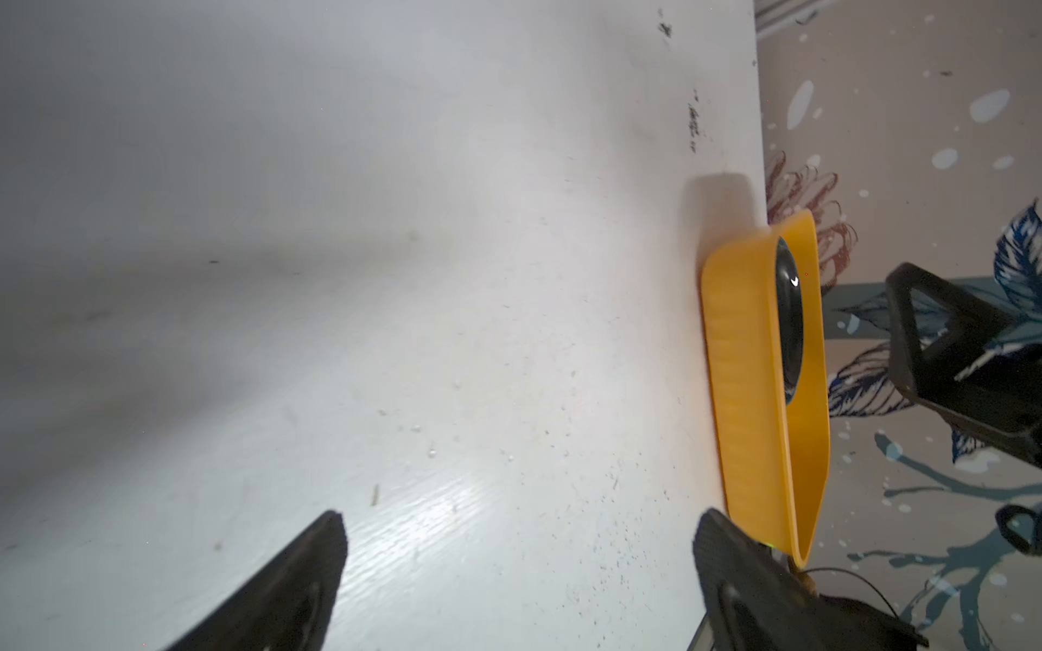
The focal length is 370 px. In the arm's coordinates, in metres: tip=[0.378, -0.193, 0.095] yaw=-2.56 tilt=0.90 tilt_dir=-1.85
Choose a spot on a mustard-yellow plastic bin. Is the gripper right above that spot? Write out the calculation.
Mustard-yellow plastic bin: pixel (772, 437)
Spot straight below the gripper: (377, 457)
Gap right in the picture ≈ 0.367 m
Gap up in the picture ≈ -0.042 m (measured in the arm's xy plane; from this camera angle, the point appears above the landing spot)
Picture right, in the arm's axes = (cos(yaw), sin(yaw)) = (cos(-2.56), sin(-2.56)) = (-0.836, -0.549)
Picture up, in the arm's axes = (-sin(yaw), cos(yaw)) = (0.549, -0.836)
Move = gap right · picture right + gap up · picture up = 0.367 · (-0.836, -0.549) + (-0.042) · (0.549, -0.836) = (-0.330, -0.166) m
Target = tip + move = (0.378, -0.193) + (-0.330, -0.166) = (0.048, -0.359) m
Distance to move = √((-0.330)² + (-0.166)²) = 0.369 m
Lined up (within 0.02 m)? 0.369 ≥ 0.02, so no
